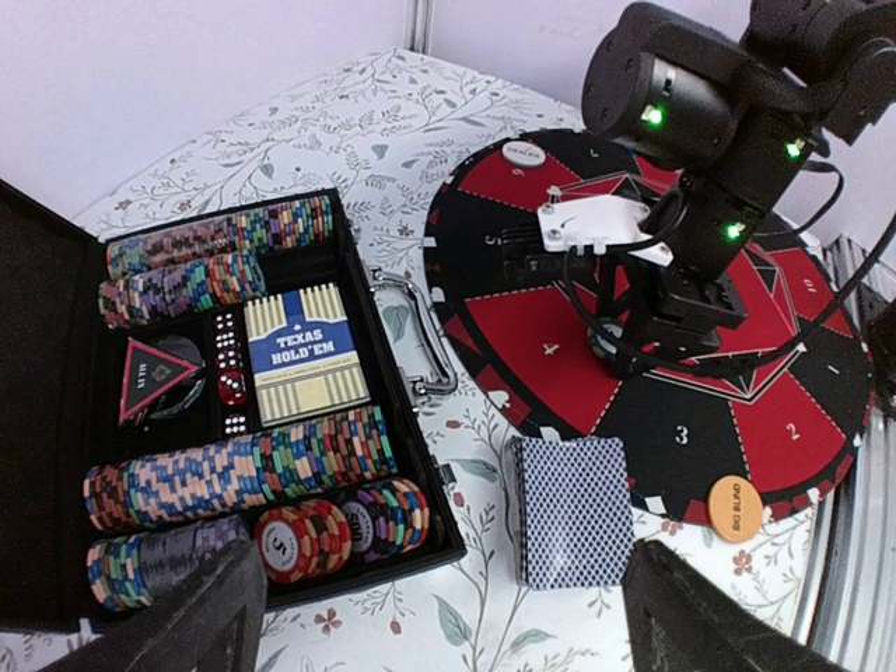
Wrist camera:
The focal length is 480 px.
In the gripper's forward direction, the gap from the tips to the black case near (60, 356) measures 15.1 centimeters.
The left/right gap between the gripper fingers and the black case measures 25.5 centimeters to the left.
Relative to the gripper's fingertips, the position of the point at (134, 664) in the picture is lower.
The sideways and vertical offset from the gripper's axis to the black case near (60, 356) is 25.5 centimeters to the left and 3.4 centimeters down.
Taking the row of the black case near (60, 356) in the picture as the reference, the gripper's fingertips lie below it.
